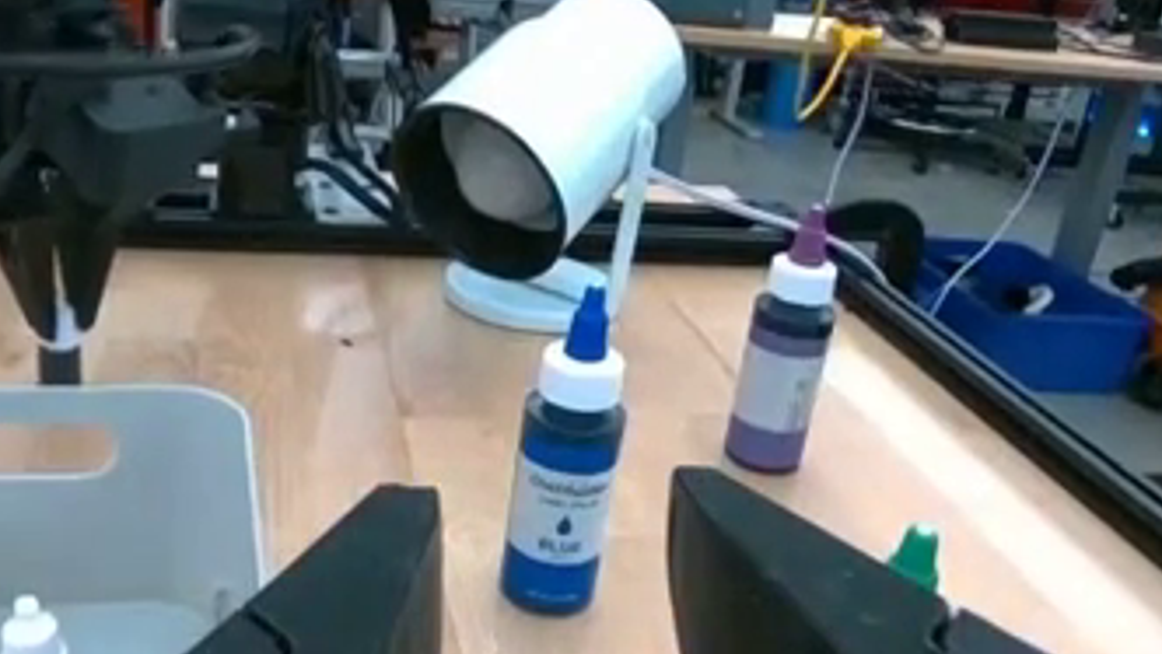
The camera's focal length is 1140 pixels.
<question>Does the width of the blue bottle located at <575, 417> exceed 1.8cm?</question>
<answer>Yep</answer>
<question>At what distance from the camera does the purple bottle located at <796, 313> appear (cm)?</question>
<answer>Approx. 45.7cm</answer>
